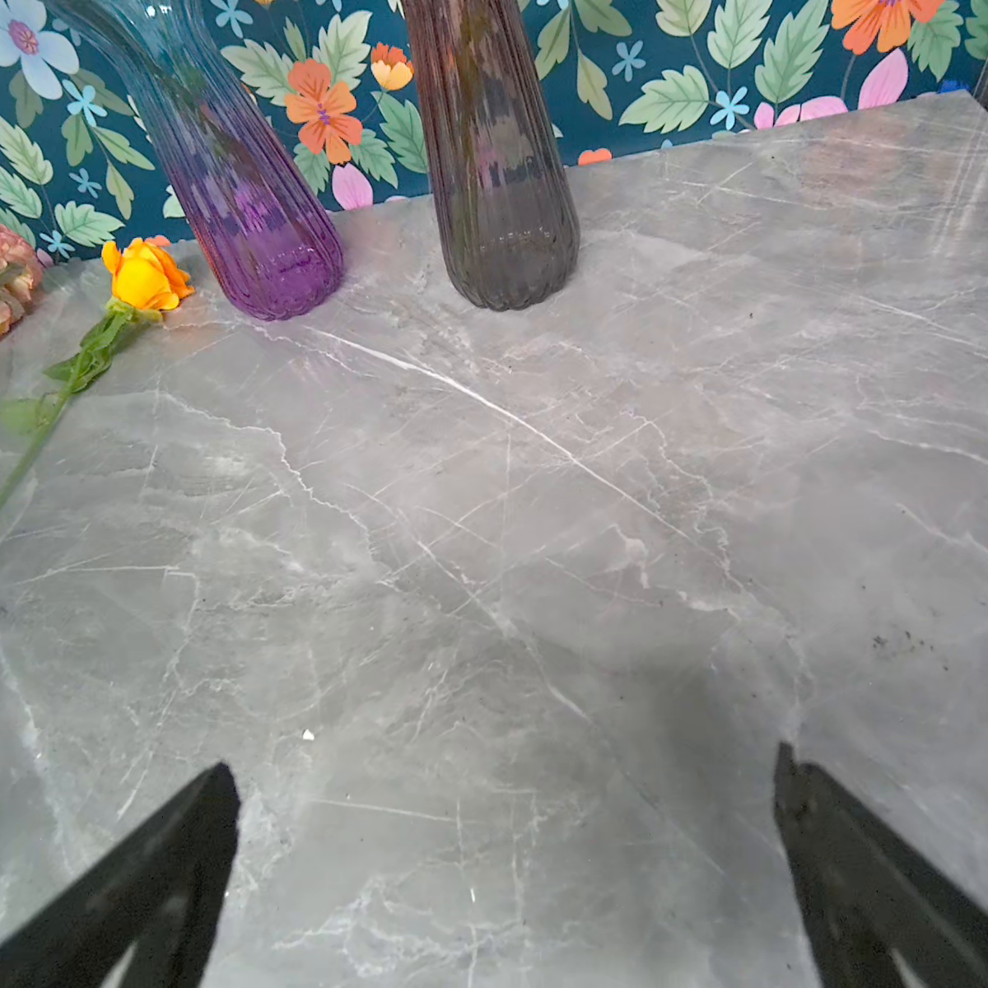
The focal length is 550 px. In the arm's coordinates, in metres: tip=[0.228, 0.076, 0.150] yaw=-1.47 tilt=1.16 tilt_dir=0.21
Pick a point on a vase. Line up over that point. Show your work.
Vase: pixel (264, 231)
Spot straight below the gripper: (593, 882)
Gap right in the picture ≈ -0.198 m
Gap up in the picture ≈ 0.379 m
Picture right, in the arm's axes = (cos(yaw), sin(yaw)) = (cos(-1.47), sin(-1.47)) = (0.101, -0.995)
Picture up, in the arm's axes = (-sin(yaw), cos(yaw)) = (0.995, 0.101)
Move = gap right × picture right + gap up × picture up = -0.198 × (0.101, -0.995) + 0.379 × (0.995, 0.101) = (0.357, 0.235) m
Target = tip + move = (0.228, 0.076) + (0.357, 0.235) = (0.585, 0.311) m
Length of the move = √(0.357² + 0.235²) = 0.427 m
Lined up to begin with (within 0.02 m)? 0.427 ≥ 0.02, so no
